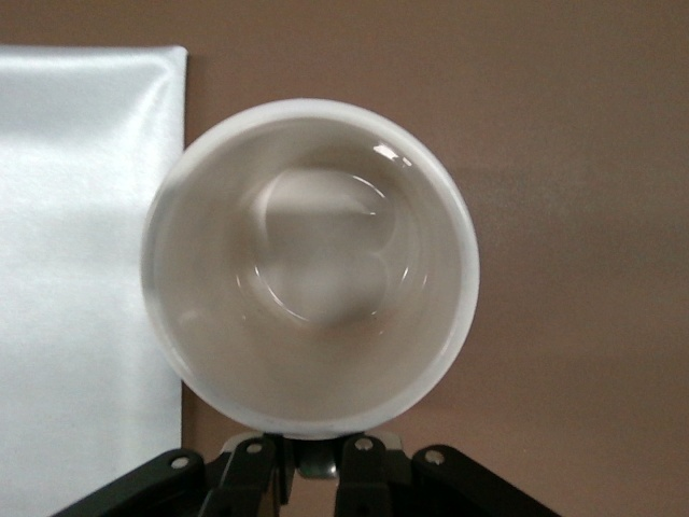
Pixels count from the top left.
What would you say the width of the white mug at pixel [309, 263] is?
about 0.107 m
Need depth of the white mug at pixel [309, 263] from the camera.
about 0.193 m
